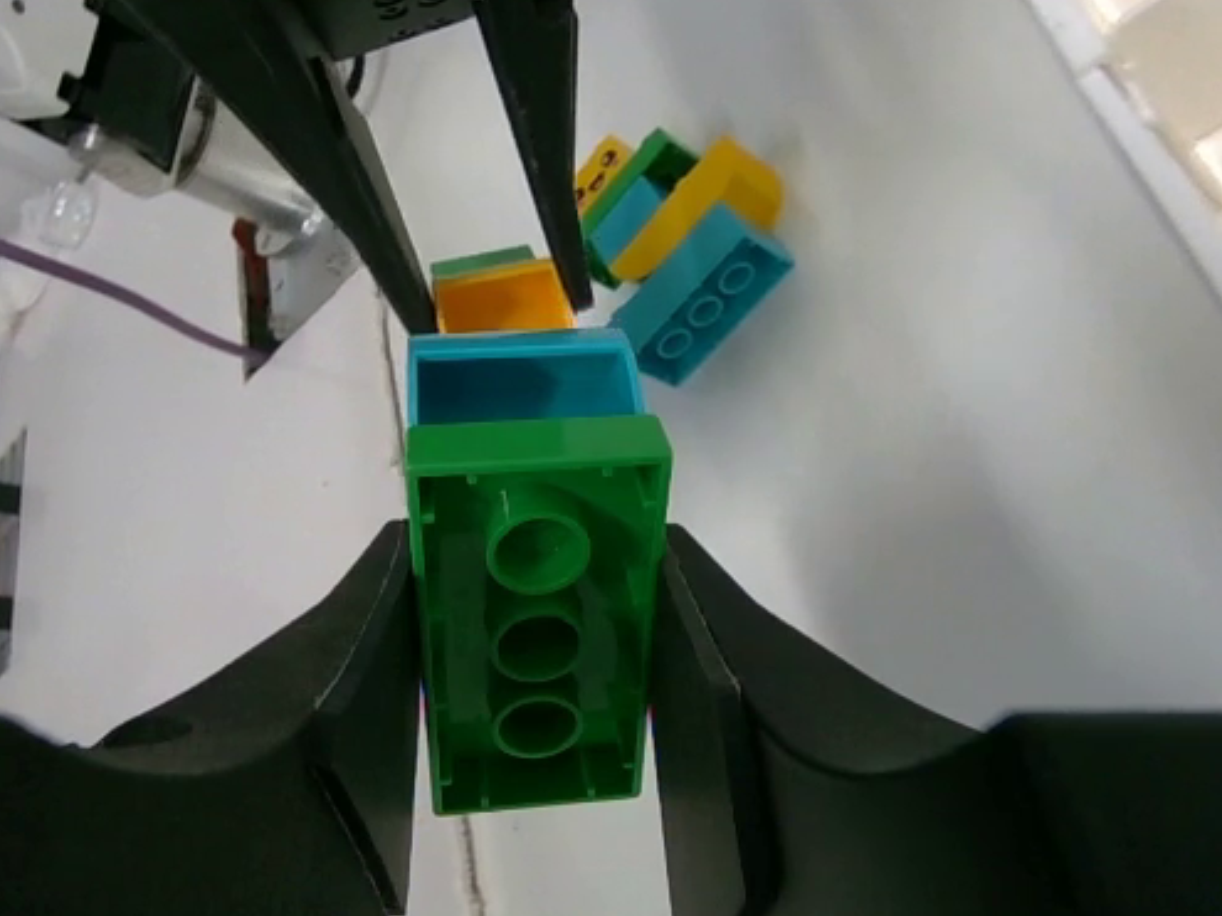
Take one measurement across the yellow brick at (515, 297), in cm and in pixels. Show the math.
Physical size ≈ 2.9 cm
Opposite edges: (438, 306), (564, 292)
Size in pixels = √((564 - 438)² + (306 - 292)²) = 127 px
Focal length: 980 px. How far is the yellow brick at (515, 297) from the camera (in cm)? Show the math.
Depth = focal length · physical size / size in pixels = 980 · 2.9 / 127 = 22.4 cm
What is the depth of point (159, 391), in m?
0.693
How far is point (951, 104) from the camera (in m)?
0.308
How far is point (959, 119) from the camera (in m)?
0.305
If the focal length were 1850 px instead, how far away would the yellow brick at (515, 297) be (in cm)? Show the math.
Depth = focal length · physical size / size in pixels = 1850 · 2.9 / 127 = 42.2 cm
